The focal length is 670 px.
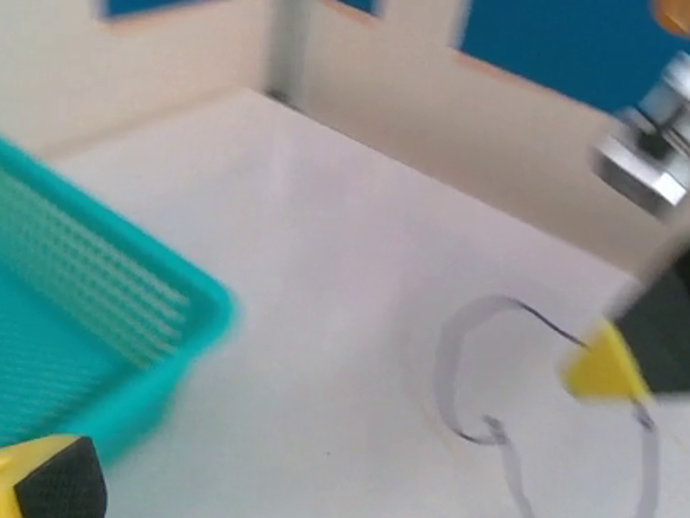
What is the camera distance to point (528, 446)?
491mm

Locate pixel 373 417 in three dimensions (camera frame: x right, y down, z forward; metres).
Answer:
(0.022, 0.116, 0.495)

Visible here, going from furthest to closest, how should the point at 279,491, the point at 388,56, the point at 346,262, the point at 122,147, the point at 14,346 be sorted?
the point at 388,56
the point at 122,147
the point at 346,262
the point at 14,346
the point at 279,491

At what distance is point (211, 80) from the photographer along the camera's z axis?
829mm

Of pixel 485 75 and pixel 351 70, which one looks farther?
pixel 351 70

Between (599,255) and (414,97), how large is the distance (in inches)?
11.85

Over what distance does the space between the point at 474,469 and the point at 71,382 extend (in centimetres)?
28.5

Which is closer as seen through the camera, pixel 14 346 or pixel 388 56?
pixel 14 346

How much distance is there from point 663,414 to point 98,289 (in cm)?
45.1

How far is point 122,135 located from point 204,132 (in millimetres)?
88

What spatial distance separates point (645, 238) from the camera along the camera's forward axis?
0.719 m

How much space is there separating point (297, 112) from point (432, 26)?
20.4cm

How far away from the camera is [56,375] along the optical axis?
482 millimetres

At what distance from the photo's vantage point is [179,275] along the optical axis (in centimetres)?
43.6

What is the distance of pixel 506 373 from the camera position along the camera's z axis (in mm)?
546

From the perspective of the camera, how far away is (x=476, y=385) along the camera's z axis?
532 mm

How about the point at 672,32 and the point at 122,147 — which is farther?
the point at 122,147

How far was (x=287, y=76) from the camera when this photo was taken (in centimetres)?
91.1

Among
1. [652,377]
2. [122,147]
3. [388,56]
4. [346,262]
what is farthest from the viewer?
[388,56]

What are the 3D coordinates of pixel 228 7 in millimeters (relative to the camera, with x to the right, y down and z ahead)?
(-137, -299, 790)

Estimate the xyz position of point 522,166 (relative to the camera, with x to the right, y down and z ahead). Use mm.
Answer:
(213, -111, 775)

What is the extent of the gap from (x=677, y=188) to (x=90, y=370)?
0.401 metres

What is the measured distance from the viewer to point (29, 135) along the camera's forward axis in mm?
665
